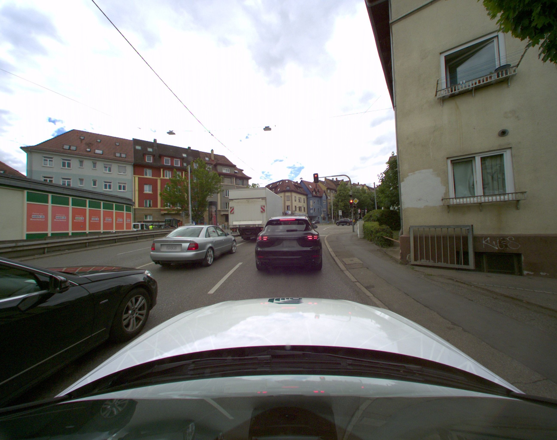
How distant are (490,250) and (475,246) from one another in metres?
0.31

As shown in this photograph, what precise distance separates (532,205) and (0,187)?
65.2 ft

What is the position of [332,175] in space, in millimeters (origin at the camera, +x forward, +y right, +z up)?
(21469, 5164, 4368)

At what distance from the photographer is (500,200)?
5056 millimetres

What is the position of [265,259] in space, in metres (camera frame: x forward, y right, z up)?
(5.69, -0.46, -1.10)

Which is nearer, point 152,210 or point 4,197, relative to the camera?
point 4,197

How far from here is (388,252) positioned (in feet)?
23.9

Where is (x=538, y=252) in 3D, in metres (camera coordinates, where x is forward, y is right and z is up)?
(4.74, 5.81, -0.76)

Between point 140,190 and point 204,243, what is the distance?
1819 inches

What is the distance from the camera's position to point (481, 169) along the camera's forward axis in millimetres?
5486

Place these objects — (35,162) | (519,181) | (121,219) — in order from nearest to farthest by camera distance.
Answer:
(519,181)
(121,219)
(35,162)

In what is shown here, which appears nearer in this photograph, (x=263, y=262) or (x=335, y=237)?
(x=263, y=262)

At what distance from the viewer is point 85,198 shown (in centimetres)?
1430

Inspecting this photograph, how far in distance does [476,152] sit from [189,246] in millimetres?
8334

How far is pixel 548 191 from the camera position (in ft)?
15.5

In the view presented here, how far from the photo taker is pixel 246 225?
44.4 ft

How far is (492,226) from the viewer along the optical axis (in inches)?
207

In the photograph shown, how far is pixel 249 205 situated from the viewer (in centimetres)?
1347

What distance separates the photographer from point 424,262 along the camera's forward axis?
19.1 feet

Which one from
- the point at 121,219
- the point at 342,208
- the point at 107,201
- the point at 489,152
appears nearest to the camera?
the point at 489,152

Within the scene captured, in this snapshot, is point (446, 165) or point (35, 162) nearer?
point (446, 165)

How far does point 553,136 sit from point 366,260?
5079mm

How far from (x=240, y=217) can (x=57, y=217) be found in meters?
10.8
